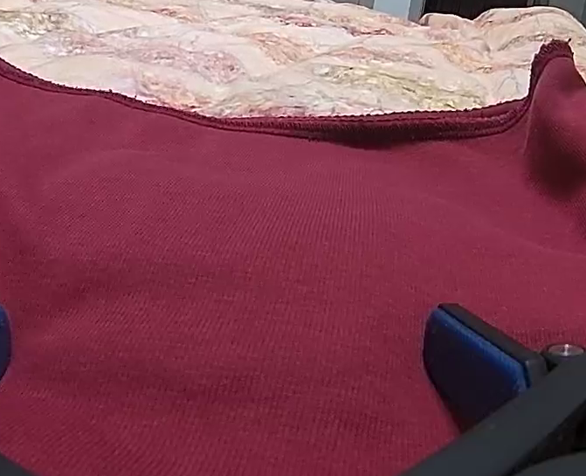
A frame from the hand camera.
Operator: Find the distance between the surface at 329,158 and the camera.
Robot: 28.0 centimetres
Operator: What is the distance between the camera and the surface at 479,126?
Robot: 30.9 centimetres
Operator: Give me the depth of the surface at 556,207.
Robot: 25.0 centimetres
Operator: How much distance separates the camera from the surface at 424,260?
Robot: 20.1 centimetres
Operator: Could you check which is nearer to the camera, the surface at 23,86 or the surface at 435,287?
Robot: The surface at 435,287
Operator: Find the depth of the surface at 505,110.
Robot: 31.1 centimetres
